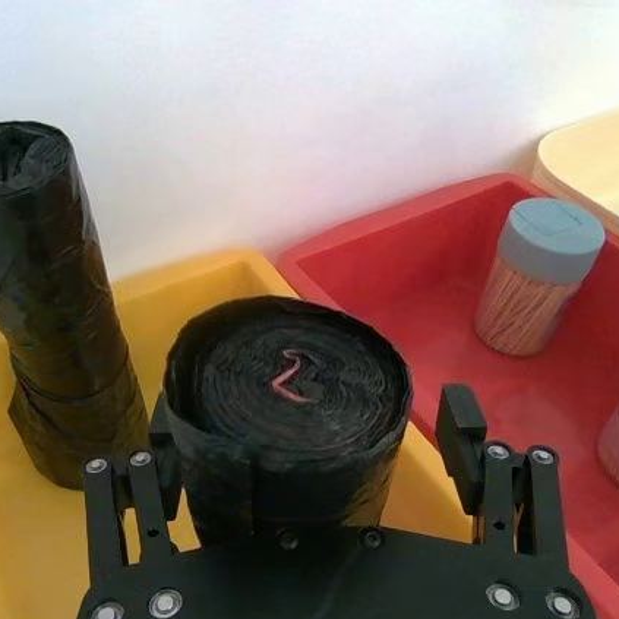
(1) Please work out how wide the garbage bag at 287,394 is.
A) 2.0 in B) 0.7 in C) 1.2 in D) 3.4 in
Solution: A
